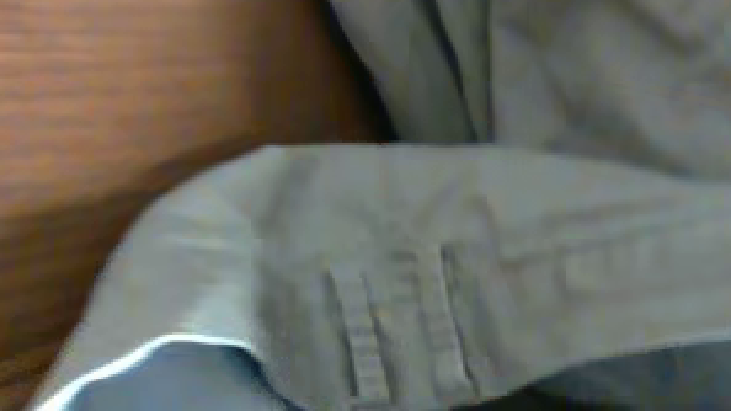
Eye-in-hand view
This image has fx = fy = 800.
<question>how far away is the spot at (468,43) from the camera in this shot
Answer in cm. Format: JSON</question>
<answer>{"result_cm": 35.7}</answer>
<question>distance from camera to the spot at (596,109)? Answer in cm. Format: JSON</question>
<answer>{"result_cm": 31.2}</answer>
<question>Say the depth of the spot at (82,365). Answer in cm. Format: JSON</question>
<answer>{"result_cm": 16.0}</answer>
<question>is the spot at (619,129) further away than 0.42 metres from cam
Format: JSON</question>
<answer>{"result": false}</answer>
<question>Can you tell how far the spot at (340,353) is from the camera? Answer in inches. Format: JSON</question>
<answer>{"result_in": 9.6}</answer>
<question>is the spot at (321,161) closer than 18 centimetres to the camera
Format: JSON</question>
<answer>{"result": false}</answer>
